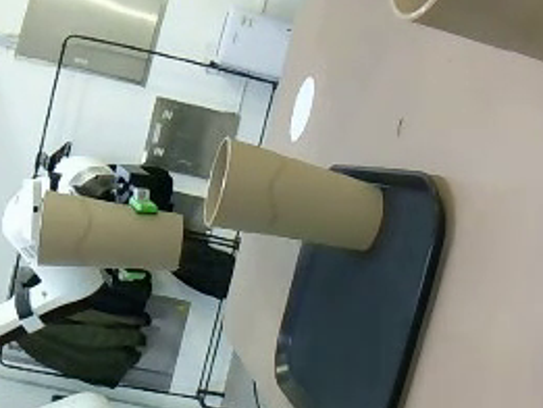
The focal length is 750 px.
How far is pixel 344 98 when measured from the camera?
36.33 inches

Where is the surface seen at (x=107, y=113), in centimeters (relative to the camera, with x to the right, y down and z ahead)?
(-93.8, -54.0, 430.4)

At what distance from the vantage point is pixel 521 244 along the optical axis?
48.2cm

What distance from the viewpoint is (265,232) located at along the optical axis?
27.80 inches

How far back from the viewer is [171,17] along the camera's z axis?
4365mm

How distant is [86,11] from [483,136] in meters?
4.045

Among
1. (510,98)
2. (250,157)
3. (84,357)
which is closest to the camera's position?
(510,98)

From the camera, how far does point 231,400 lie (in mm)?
4393

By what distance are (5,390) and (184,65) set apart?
222.2cm

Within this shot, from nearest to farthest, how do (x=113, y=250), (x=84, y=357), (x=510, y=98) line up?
(x=510, y=98)
(x=113, y=250)
(x=84, y=357)

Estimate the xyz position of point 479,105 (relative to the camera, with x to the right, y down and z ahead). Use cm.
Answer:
(16.4, -8.1, 58.2)

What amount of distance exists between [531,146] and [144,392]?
14.074 ft

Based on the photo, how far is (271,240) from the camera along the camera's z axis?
3.652 ft

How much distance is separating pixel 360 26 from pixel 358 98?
108 mm

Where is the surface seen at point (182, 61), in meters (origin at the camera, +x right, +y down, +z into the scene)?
(-0.510, -0.847, 4.387)

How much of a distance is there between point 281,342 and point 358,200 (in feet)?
0.870

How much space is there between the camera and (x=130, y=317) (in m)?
4.226

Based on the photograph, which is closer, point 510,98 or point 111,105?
point 510,98

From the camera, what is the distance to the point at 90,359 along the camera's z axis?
13.710 ft

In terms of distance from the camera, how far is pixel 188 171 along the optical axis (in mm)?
4411

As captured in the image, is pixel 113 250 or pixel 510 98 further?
pixel 113 250

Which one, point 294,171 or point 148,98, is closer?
point 294,171

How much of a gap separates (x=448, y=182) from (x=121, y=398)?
417.2cm
